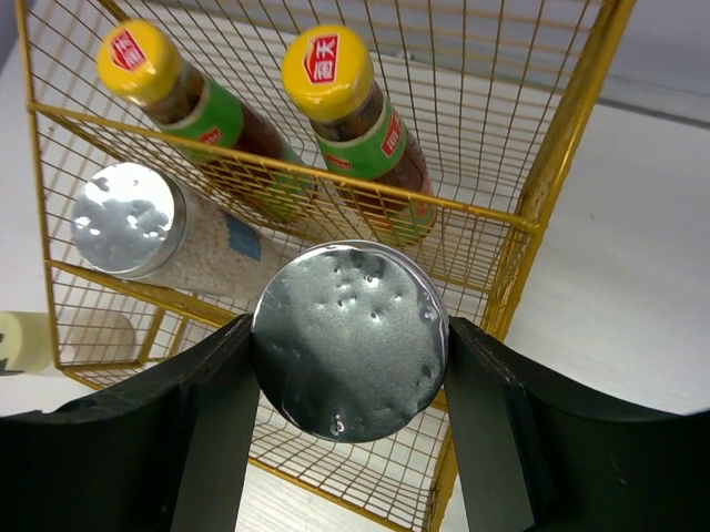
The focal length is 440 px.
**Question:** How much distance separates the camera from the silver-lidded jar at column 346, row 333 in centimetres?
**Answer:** Depth: 12.2 cm.

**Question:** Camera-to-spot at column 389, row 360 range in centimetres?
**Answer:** Depth: 12.1 cm.

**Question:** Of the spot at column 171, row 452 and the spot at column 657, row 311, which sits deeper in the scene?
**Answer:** The spot at column 657, row 311 is farther.

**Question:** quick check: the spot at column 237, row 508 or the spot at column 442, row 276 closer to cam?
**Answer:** The spot at column 237, row 508, by the look of it.

